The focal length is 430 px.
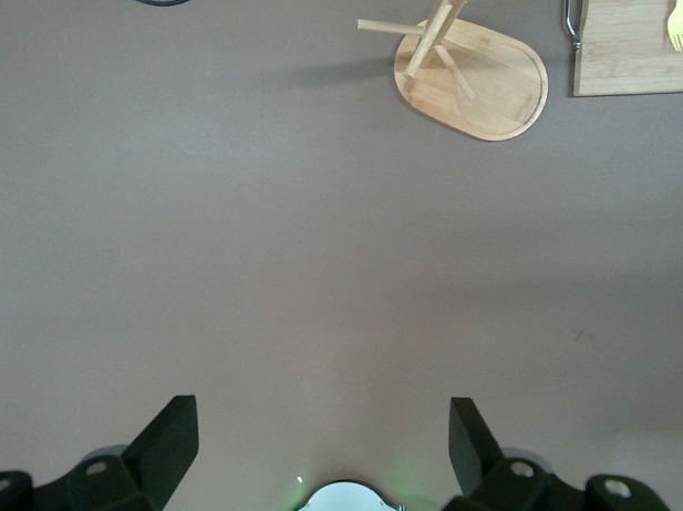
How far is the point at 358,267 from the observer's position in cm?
66.0

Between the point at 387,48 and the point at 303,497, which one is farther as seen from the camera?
the point at 303,497

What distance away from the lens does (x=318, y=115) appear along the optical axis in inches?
24.45

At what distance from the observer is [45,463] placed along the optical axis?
755mm

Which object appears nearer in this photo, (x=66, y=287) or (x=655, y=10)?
(x=655, y=10)

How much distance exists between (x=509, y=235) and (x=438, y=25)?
14.21 inches

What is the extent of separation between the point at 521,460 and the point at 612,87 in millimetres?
641

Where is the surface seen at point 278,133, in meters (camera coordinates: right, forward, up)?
(-0.092, 0.629, 0.178)

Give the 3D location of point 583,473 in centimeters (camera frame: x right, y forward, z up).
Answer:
(41.1, 70.8, -37.0)

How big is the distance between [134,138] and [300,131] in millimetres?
248

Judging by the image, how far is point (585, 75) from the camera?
1.894 ft

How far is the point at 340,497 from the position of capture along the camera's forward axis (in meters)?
0.712

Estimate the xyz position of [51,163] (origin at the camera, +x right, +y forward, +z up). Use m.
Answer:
(-0.438, 0.653, 0.140)

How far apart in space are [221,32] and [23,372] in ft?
2.092

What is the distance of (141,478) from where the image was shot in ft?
0.373

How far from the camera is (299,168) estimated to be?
63.6 centimetres

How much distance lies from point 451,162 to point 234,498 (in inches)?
26.64

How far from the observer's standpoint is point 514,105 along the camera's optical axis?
59.6 centimetres

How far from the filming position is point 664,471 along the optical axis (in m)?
0.699

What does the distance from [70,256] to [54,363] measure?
190mm
